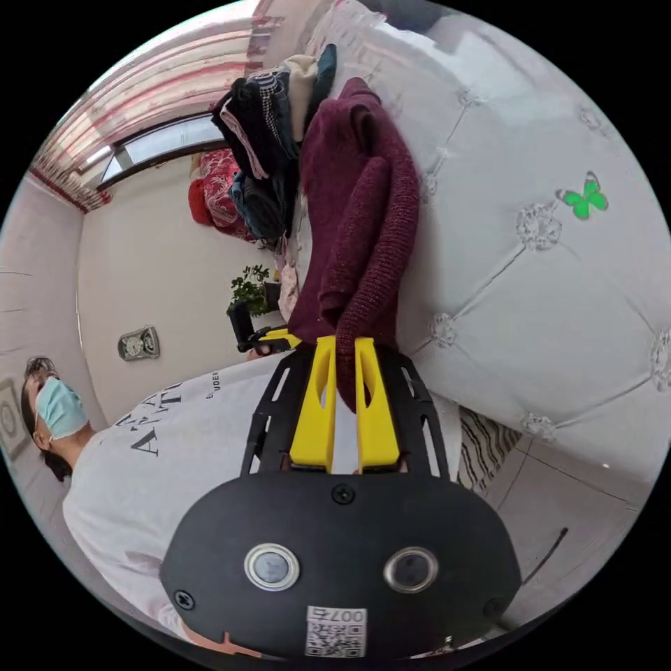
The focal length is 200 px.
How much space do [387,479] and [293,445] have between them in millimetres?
34

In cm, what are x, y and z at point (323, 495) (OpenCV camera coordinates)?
(-0.4, 4.2, 4.4)

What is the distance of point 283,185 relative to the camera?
2.714 ft

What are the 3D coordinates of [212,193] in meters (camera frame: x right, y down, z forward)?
(-1.124, -1.327, 1.242)

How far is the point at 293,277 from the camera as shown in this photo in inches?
43.16

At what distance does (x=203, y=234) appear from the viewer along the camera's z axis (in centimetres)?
172.7

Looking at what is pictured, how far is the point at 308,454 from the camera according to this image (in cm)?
6.0

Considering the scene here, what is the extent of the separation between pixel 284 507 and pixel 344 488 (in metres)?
0.02

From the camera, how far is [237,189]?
74.2 cm

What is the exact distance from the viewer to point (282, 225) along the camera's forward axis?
108.5 centimetres

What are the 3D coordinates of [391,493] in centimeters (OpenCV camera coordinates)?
(1.5, 4.2, 4.4)

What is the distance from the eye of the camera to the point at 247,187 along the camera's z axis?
2.444 ft

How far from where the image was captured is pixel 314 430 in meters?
0.07

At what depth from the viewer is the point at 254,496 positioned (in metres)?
0.04

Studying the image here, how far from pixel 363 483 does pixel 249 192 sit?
1157mm
